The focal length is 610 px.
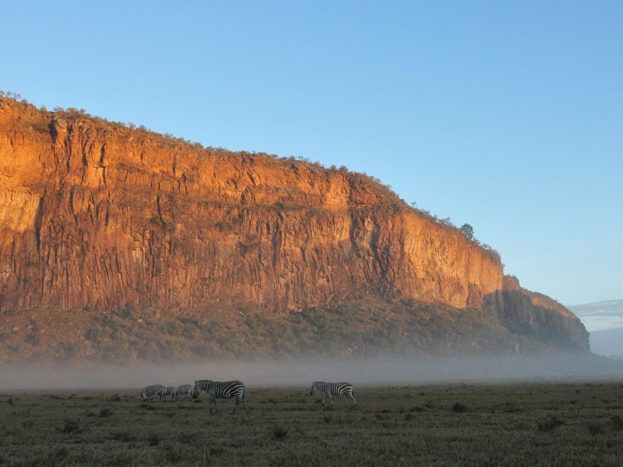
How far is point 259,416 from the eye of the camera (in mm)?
25373

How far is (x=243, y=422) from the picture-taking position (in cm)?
2308

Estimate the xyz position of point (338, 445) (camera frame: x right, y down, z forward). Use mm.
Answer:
(715, 5651, 16274)

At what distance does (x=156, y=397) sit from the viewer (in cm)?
4352

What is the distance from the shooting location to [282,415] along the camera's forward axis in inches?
1027

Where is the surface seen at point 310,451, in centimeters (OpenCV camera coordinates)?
(-3, 538, 1507)

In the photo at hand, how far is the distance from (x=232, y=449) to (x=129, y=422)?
365 inches

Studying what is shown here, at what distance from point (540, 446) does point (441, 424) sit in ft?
20.6

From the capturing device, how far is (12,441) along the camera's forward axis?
59.2ft

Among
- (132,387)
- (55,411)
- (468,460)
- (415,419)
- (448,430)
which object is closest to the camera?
(468,460)

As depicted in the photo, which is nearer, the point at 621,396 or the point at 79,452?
the point at 79,452

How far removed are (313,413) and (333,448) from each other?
11387 millimetres

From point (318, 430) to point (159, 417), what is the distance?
342 inches

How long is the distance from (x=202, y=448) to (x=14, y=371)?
74725mm

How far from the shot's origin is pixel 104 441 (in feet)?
59.1

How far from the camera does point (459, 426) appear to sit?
20.9m

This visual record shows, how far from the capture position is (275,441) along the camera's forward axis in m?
17.4

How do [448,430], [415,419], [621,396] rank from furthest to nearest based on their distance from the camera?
[621,396]
[415,419]
[448,430]

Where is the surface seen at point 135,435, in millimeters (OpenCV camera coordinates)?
(-5443, 6270, 18960)

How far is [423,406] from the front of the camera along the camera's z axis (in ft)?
99.1

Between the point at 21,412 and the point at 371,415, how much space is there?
53.0ft

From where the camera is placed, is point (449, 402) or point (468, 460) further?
point (449, 402)

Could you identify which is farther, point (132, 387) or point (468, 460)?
point (132, 387)
